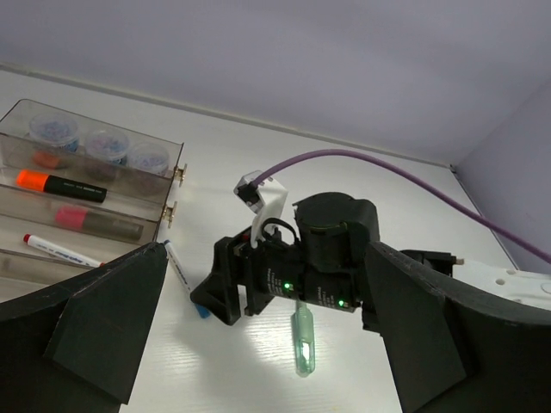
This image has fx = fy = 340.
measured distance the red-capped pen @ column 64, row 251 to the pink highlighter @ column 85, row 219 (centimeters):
5
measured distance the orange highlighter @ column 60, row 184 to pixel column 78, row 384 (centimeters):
44
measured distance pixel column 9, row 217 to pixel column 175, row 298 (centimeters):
23
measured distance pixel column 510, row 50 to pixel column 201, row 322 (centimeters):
86
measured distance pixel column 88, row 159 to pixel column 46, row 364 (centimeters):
44
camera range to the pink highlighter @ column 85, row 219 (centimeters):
43
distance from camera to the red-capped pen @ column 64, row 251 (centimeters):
41
